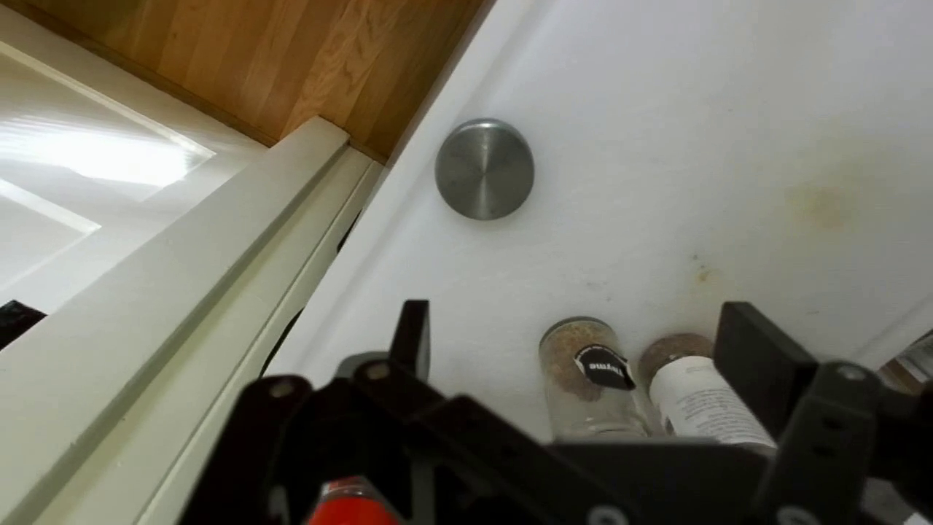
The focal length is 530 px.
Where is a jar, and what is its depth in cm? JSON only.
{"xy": [579, 401], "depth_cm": 21.2}
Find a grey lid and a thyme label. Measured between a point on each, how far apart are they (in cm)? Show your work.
Grey lid: pixel (484, 169), depth ≈ 23.2 cm
Thyme label: pixel (607, 366), depth ≈ 23.9 cm
Difference in the image plane ≈ 10.3 cm
Depth difference = 23.9 − 23.2 = 0.7 cm
Total distance = √(difference in the image plane² + depth difference²) = √(10.3² + 0.7²) = 10.3 cm
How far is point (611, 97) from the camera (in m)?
0.230
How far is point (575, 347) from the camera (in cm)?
25.6
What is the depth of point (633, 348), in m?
0.291
